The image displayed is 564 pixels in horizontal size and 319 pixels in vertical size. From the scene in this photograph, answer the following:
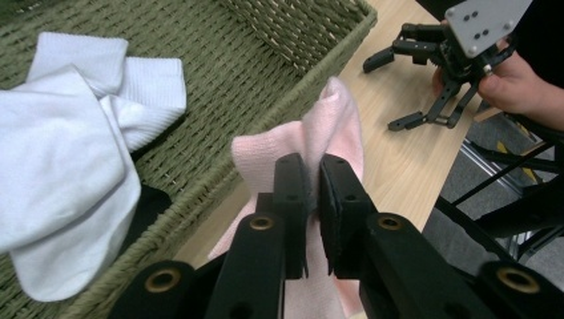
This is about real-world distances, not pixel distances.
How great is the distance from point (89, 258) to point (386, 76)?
376mm

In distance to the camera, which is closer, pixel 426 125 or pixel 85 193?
pixel 85 193

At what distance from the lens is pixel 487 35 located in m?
0.266

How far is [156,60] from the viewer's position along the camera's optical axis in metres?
0.273

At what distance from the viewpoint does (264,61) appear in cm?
32.5

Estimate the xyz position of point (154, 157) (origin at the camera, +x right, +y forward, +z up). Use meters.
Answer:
(-0.111, 0.252, 0.002)

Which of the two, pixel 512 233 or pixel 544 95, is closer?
pixel 544 95

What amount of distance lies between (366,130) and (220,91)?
0.573ft

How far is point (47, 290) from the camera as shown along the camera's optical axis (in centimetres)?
17.5

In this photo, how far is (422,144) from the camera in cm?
36.4

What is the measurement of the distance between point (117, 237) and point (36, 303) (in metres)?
0.068

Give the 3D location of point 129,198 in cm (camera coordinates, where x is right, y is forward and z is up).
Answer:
(-11.4, 21.5, -2.9)

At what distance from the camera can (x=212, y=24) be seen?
12.60 inches

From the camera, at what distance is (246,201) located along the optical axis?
0.885 ft

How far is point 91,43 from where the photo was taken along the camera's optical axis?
0.256m

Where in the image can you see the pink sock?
(333,141)

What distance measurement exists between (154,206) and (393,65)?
0.348 m

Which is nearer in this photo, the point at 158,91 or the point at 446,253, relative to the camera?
the point at 158,91
